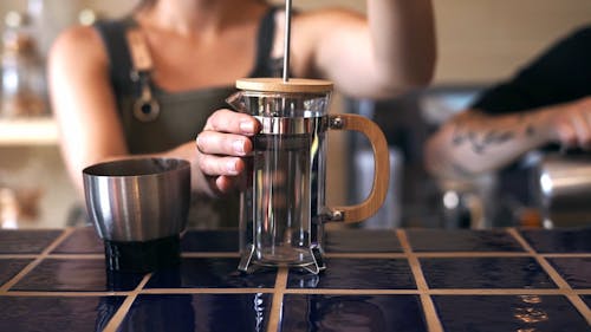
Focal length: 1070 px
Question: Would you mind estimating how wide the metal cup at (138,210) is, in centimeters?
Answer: About 9.2 cm, judging by the image.

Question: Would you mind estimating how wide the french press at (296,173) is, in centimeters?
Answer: About 13.0 cm, judging by the image.

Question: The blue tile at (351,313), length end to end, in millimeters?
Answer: It's about 118 mm long.

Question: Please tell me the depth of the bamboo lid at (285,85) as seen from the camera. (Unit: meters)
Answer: Depth: 0.936 m.

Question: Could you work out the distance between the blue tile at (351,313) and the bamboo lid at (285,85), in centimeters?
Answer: That's roughly 20.6 cm.

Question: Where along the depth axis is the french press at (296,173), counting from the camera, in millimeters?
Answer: 992 mm or so.

